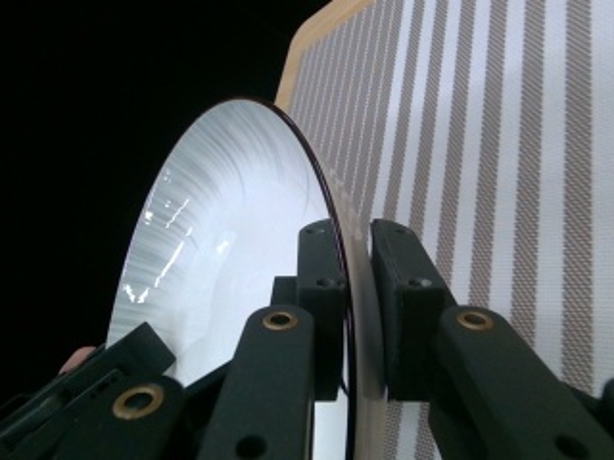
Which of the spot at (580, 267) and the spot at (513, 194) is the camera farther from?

spot at (513, 194)

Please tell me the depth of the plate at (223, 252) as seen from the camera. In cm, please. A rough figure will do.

20

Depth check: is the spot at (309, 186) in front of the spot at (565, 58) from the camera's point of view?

Yes

